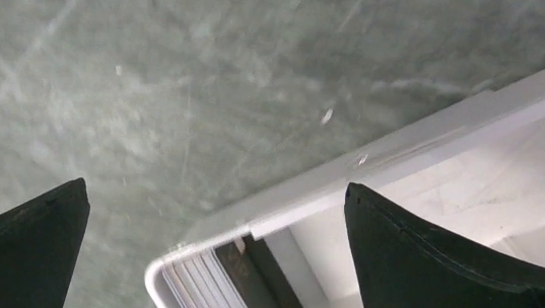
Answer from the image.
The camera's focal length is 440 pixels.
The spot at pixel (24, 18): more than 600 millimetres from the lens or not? No
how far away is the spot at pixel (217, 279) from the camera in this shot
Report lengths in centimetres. The distance from the camera to the spot at pixel (217, 279) is 23.0 centimetres.
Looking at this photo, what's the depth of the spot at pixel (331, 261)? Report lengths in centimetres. The spot at pixel (331, 261) is at a depth of 28.0 centimetres.
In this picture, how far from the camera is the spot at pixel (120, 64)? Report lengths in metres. The spot at pixel (120, 64) lies at roughly 0.262 metres from the camera.
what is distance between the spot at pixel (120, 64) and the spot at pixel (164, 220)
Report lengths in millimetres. The Euclidean distance from the spot at pixel (120, 64) to the spot at pixel (164, 220) measures 106 millimetres.
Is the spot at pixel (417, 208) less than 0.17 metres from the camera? No
